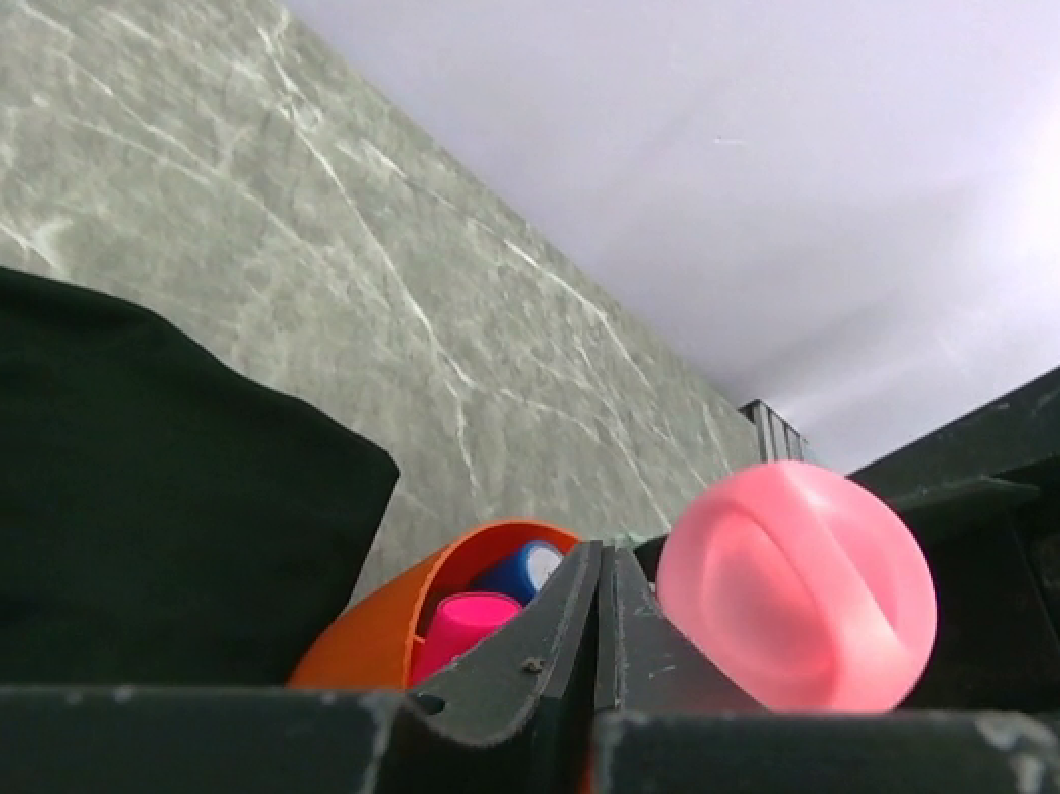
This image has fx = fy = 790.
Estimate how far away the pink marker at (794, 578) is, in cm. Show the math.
Actual size ≈ 3.9 cm
Edge pixels: (703, 495), (912, 687)
Size in pixels = √((912 - 703)² + (687 - 495)²) = 284 px
Distance from the camera = focal length × actual size / size in pixels = 790 × 3.9 / 284 = 10.8 cm
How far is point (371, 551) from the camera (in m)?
0.337
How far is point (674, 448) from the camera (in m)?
0.595
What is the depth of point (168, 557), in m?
0.240
